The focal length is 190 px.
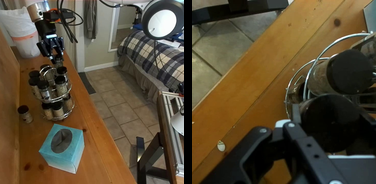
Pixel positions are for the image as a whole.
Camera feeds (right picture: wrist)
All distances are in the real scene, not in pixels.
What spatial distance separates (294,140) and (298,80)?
295mm

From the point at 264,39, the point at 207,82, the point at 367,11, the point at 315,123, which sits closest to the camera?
the point at 315,123

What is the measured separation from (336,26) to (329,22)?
0.71 inches

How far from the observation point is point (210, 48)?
122.7cm

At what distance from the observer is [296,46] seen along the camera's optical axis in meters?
0.414

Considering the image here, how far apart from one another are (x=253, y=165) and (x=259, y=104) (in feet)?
0.977

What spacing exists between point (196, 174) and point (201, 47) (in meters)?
1.026

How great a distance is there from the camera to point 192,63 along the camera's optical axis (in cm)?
120.5

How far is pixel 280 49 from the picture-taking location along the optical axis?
40.8 centimetres

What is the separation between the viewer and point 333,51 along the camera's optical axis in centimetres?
42.5

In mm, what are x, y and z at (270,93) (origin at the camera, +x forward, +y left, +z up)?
(399, 28, -2)

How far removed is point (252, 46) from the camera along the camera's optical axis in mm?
401

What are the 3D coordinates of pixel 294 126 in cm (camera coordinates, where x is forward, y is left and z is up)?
(12.3, -0.7, -2.3)

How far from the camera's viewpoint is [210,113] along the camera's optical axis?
0.378m

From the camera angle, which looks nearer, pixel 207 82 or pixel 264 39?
pixel 264 39

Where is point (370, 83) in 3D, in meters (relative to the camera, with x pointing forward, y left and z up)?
(0.187, -0.087, 0.008)

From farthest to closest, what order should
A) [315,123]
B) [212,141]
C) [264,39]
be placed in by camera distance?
[264,39] → [212,141] → [315,123]

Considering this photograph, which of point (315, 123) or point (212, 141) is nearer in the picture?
point (315, 123)

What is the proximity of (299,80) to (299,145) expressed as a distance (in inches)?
11.86

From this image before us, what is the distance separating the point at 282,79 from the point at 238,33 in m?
0.974

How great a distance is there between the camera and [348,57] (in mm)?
184

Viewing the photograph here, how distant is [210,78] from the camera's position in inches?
47.69

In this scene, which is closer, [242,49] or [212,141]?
[212,141]
